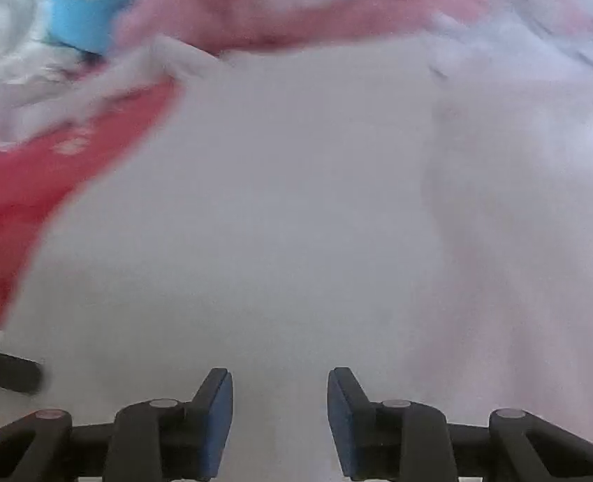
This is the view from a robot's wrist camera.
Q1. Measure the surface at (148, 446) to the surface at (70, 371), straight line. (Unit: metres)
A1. Approx. 0.192 metres

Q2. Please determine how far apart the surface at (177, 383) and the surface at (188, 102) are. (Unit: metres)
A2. Approx. 0.291 metres

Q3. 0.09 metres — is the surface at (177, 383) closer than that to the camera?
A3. No

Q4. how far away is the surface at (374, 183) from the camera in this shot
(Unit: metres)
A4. Approx. 0.292 metres

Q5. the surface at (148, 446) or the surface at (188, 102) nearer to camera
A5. The surface at (148, 446)

